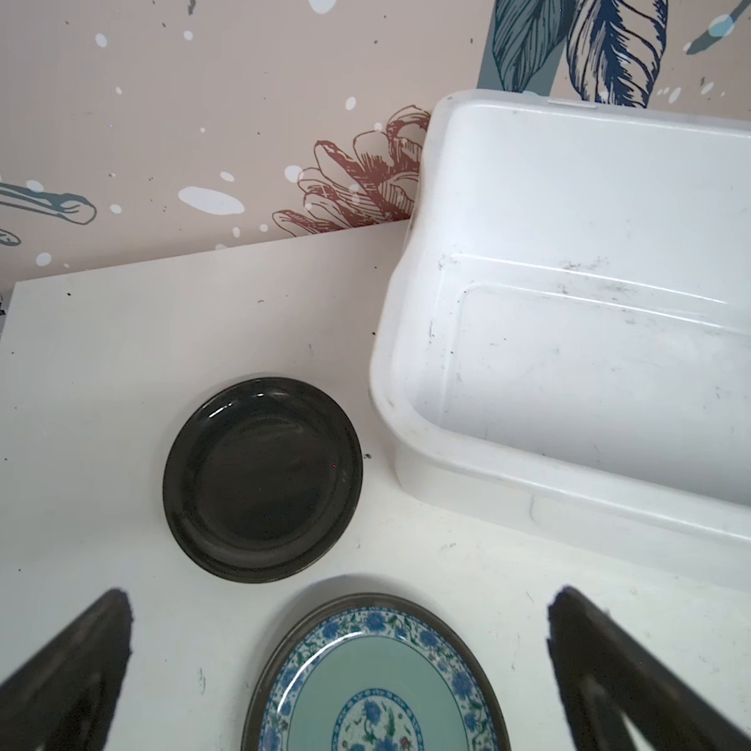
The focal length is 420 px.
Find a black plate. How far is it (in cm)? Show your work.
Position in the image: (263, 462)
Endpoints: (195, 412), (330, 547)
Size in pixels = sqrt((330 - 195)**2 + (547 - 412)**2) = 191 px
True size ~ 14.6 cm
Depth = focal length * true size / size in pixels = 420 * 14.6 / 191 = 32.1 cm
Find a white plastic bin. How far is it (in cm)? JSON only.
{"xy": [660, 342], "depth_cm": 39.3}
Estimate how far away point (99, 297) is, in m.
0.437
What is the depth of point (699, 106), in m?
0.482
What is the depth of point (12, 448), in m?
0.352
